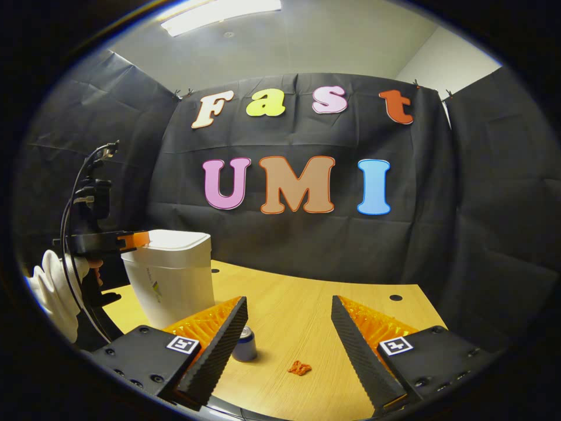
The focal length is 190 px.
distance from camera to point x=293, y=314? Answer: It's 20.2 inches away.
Looking at this photo, what's the depth of point x=322, y=322? Answer: It's 18.3 inches away.
Camera-to-point x=175, y=164 range? Answer: Somewhere near 43.7 inches.
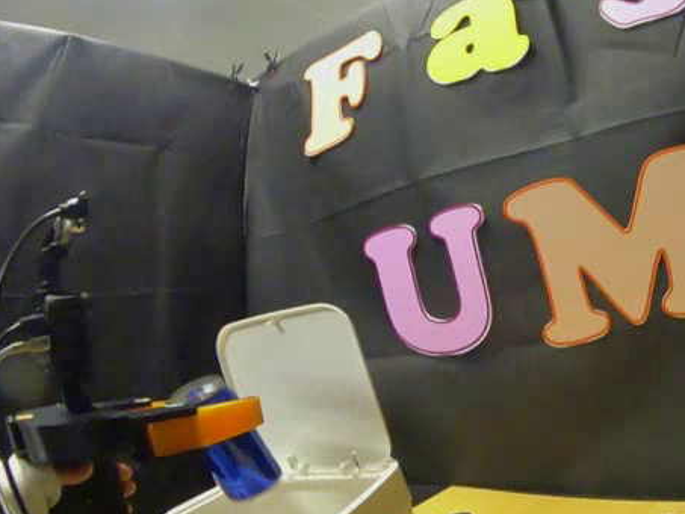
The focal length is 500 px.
distance from camera to point x=404, y=467? Answer: It's 40.1 inches away.
Looking at this photo, what's the depth of point x=413, y=327? Answer: It's 39.0 inches away.
Camera-to-point x=188, y=132 range? Answer: Somewhere near 54.3 inches.
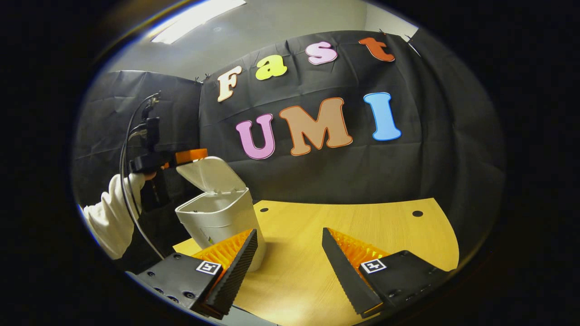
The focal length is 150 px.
distance from camera to point x=396, y=91? Answer: It's 19.2 inches away.
Looking at this photo, what's the depth of point x=348, y=146? Answer: It's 27.7 inches away.
Camera-to-point x=183, y=99 range? Answer: Somewhere near 35.9 inches.
